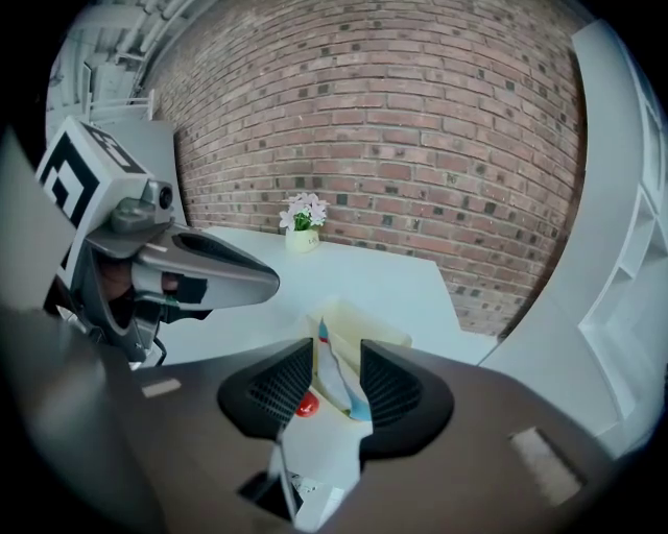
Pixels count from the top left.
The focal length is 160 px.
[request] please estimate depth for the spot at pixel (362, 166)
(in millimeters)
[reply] around 478 mm
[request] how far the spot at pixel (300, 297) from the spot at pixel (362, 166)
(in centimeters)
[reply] around 46.1 cm
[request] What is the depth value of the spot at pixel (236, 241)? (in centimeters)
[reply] around 63.5 cm
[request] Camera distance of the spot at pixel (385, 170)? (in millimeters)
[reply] around 462 mm
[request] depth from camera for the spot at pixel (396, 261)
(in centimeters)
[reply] around 51.5 cm
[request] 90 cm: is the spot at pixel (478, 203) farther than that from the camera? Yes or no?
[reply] no
